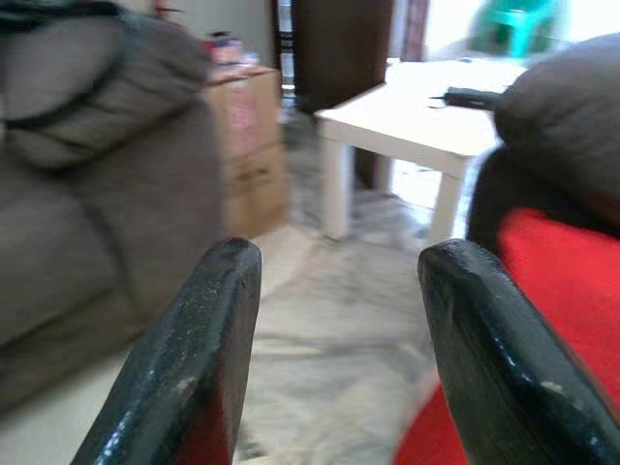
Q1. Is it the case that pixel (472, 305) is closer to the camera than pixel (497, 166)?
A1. yes

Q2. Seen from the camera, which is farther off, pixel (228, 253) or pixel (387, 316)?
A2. pixel (387, 316)

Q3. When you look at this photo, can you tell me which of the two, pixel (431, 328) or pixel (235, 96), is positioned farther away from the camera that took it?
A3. pixel (235, 96)

